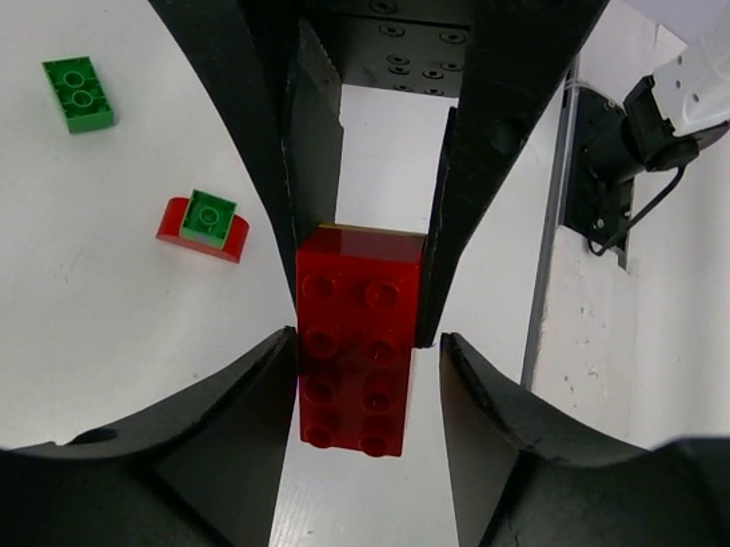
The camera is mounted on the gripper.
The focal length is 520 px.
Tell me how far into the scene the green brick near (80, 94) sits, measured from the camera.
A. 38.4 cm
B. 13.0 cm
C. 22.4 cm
A

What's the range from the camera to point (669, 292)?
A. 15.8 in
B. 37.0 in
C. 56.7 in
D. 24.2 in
D

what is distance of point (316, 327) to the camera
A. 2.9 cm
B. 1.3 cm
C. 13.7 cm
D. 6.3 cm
C

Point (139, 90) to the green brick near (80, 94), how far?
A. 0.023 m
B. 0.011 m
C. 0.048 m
C

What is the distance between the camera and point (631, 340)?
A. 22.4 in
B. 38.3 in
A

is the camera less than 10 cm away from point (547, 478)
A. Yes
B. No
A

